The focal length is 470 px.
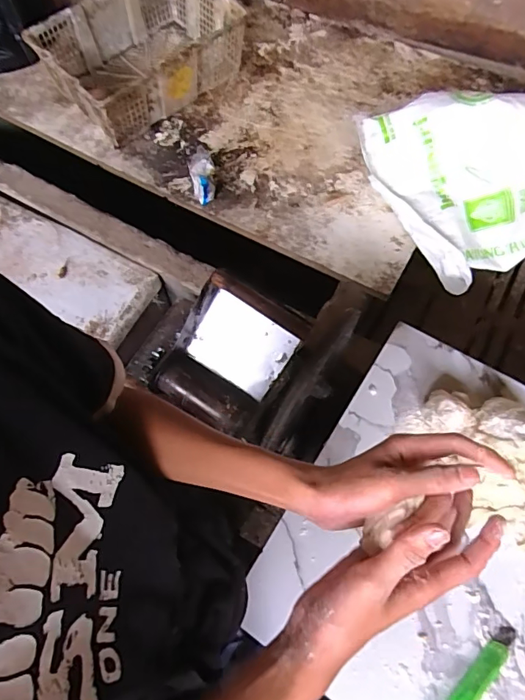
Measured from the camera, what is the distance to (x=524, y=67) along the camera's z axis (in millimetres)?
1249

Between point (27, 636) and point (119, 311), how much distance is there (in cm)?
81.1

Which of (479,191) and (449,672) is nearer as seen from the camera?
(449,672)

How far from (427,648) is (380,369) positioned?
1.176 ft

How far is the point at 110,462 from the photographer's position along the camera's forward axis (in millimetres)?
344

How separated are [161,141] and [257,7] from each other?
55.3 centimetres

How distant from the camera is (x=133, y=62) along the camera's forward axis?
1.25 metres

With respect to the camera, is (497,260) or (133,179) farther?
(133,179)

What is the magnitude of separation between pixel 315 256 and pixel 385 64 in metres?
0.65

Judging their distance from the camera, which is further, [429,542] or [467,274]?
[467,274]

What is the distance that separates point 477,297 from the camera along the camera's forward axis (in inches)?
46.82

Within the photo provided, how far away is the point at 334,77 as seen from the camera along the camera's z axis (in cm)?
123.1

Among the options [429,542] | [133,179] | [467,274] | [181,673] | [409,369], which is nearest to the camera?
[429,542]

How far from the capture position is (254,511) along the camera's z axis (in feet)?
3.71

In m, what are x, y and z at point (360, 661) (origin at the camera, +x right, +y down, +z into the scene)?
(0.118, 0.380, 0.597)

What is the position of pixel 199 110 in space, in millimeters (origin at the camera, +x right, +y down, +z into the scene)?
(-162, -618, 1185)

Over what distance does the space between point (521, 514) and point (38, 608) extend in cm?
61.0

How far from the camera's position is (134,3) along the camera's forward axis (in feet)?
3.83

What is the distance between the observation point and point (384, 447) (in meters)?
0.38

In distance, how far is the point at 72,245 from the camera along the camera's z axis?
3.521 feet

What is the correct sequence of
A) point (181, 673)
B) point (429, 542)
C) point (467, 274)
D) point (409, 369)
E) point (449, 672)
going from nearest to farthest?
point (429, 542) < point (181, 673) < point (449, 672) < point (409, 369) < point (467, 274)

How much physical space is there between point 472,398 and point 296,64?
1.03 m

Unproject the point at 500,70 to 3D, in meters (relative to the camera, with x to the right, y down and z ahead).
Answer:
(0.635, -0.750, 1.275)
